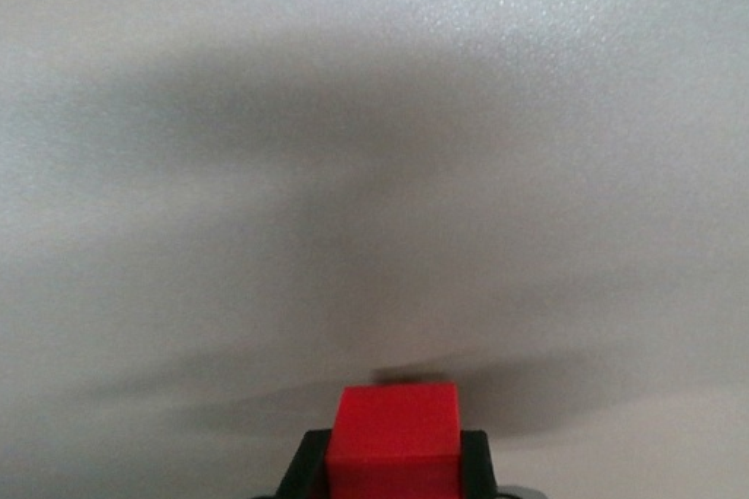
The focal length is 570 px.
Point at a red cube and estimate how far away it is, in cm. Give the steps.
Position in the image: (394, 445)
Opposite edges: (329, 476), (459, 469)
Size in pixels = √((459 − 329)² + (476 − 469)²) = 130 px
Physical size ≈ 3.3 cm
Distance from the camera = focal length × physical size ÷ size in pixels = 570 × 3.3 ÷ 130 = 14.5 cm
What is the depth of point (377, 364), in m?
0.18
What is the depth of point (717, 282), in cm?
17.3
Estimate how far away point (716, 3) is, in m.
0.15
